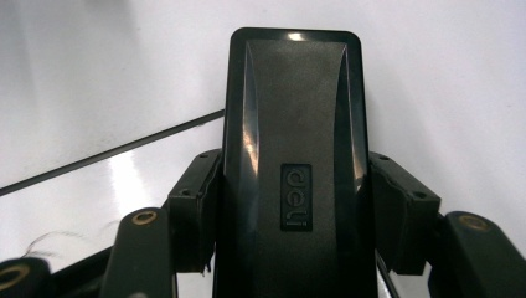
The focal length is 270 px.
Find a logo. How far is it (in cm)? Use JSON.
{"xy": [297, 175], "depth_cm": 7.9}
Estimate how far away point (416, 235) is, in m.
0.06
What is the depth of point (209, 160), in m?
0.09
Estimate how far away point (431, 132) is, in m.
0.13
